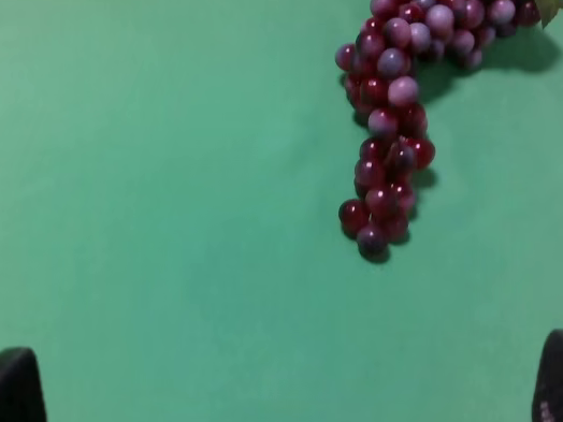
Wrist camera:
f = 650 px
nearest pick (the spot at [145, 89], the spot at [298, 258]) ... spot at [298, 258]
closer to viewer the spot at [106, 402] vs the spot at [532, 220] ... spot at [106, 402]
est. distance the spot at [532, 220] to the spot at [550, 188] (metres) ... 0.03
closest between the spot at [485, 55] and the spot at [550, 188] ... spot at [550, 188]
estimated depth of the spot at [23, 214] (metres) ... 0.40
